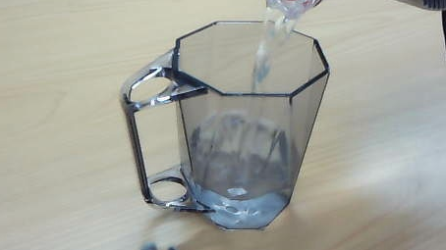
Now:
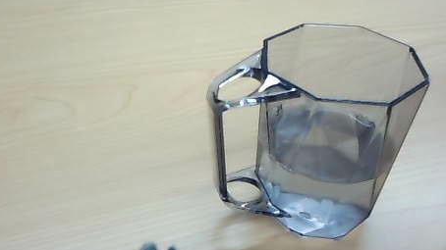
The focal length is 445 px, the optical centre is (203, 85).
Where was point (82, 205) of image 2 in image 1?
[4, 219]
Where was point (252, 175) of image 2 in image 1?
[178, 173]
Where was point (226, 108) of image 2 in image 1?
[137, 108]
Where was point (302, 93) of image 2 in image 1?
[209, 90]
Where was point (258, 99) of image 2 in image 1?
[172, 98]
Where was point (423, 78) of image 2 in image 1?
[324, 68]
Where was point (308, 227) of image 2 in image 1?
[233, 220]
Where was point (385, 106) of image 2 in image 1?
[287, 97]
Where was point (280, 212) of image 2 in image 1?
[204, 208]
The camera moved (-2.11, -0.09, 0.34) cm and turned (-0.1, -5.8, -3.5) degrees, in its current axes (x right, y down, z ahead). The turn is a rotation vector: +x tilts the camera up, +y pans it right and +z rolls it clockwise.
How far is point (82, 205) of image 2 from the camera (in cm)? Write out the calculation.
In image 1: (4, 219)
Lens distortion: small
With the camera's turn undone = (4, 219) rotated by (0.1, 5.8, 3.5) degrees = (49, 202)
Disparity in x = 49 - 82 = -33 px
Pixels from centre = 49 - 203 = -154 px
Depth = (focal length × move right - pixels from centre × move ahead) / disparity = (445 × (-2.11) - (-154) × 0.34) / (-33) = (-938.95 - (-52.36)) / (-33) = -886.59 / (-33) = 26.9 cm
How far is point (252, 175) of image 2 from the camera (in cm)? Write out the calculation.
In image 1: (178, 173)
Lens distortion: small
With the camera's turn undone = (178, 173) rotated by (0.1, 5.8, 3.5) degrees = (218, 172)
Disparity in x = 218 - 252 = -34 px
Pixels from centre = 218 - 203 = 15 px
Depth = (focal length × move right - pixels from centre × move ahead) / disparity = (445 × (-2.11) - 15 × 0.34) / (-34) = (-938.95 - 5.1) / (-34) = -944.05 / (-34) = 27.8 cm
